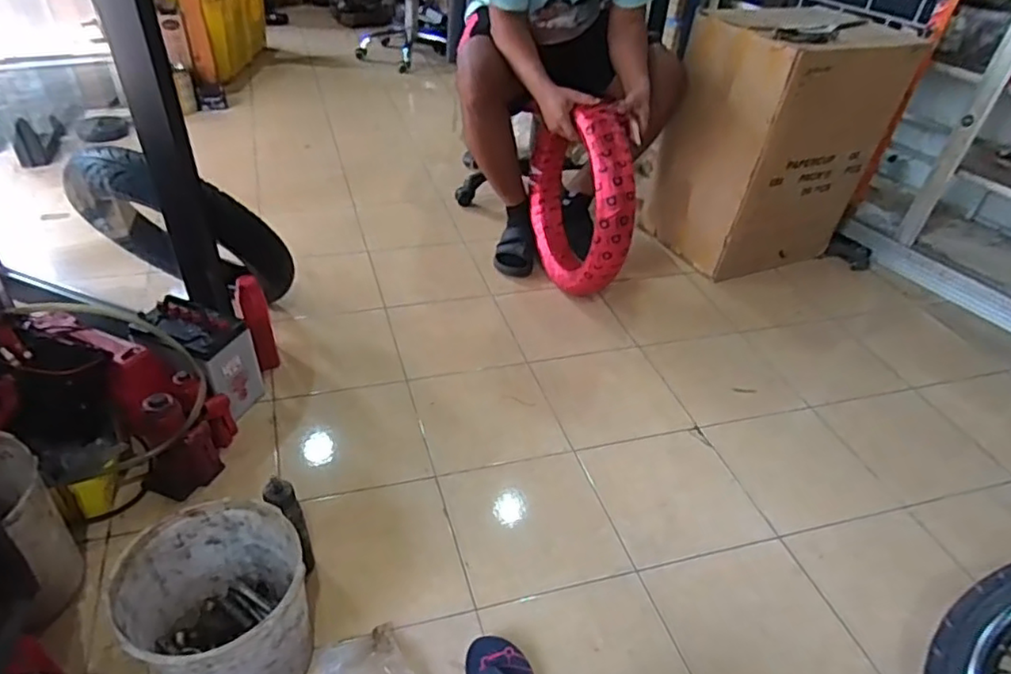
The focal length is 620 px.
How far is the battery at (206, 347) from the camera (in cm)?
127.7
